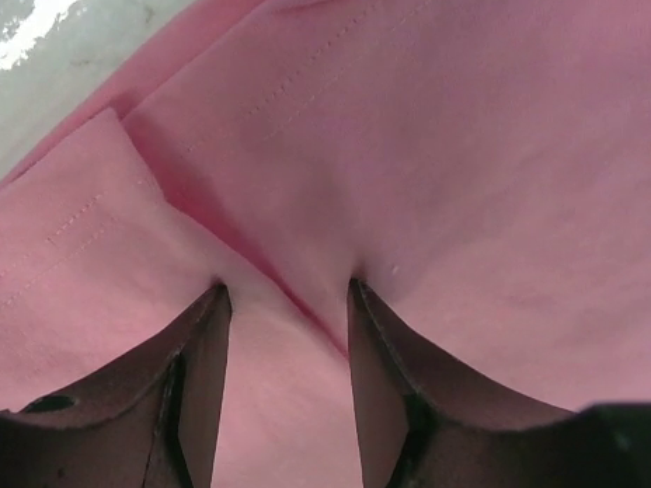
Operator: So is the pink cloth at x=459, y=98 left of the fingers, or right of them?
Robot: Right, that's it.
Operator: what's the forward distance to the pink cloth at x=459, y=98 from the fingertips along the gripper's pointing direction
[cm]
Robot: 2.0 centimetres ahead.
